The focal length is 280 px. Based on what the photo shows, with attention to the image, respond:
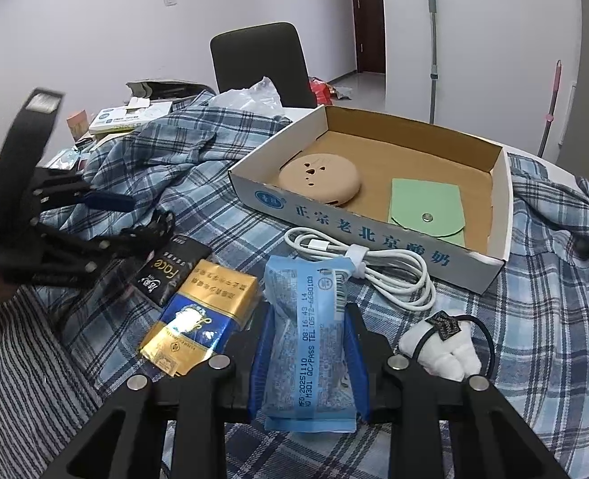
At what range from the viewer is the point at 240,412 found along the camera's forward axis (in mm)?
65

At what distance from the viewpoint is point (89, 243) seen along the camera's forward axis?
0.522 ft

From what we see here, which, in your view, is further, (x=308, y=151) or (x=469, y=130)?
(x=469, y=130)

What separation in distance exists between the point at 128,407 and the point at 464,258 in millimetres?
187

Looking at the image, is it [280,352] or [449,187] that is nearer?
[280,352]

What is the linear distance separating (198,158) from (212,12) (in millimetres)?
1933

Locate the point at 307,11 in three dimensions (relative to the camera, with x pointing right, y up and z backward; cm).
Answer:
(10.9, 241.1, -218.4)

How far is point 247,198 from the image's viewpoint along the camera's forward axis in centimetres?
25.7

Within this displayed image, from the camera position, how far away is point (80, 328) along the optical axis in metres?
0.184

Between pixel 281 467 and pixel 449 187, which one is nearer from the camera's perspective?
pixel 281 467

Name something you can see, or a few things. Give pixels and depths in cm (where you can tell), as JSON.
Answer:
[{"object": "coiled white cable", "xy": [368, 263]}, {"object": "blue soft packet", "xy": [305, 335], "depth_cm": 10.0}, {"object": "open cardboard box", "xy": [500, 209], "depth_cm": 19.1}, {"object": "green pouch", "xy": [429, 209], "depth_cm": 22.4}, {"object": "black band", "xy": [440, 348]}, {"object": "chair", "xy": [260, 61], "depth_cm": 89.7}]

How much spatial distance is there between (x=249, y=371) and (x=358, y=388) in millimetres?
34

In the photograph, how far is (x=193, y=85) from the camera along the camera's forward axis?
0.509 meters

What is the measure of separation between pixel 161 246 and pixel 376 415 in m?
0.211

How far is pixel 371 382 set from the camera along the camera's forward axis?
70 mm

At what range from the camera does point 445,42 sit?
0.849m

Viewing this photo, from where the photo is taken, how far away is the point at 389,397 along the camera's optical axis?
65mm

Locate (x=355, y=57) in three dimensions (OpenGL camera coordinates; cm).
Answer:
(88.7, 269.3, -336.8)
